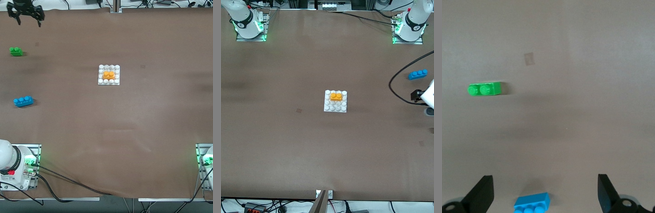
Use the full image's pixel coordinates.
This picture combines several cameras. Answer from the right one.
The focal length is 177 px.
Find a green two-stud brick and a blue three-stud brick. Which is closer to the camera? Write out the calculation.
Green two-stud brick: at (484, 89), depth ≈ 41.9 cm
Blue three-stud brick: at (531, 206), depth ≈ 48.6 cm
Depths: 41.9 < 48.6
Answer: green two-stud brick
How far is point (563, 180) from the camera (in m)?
0.501
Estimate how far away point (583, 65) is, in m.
0.428
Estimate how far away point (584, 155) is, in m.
0.477
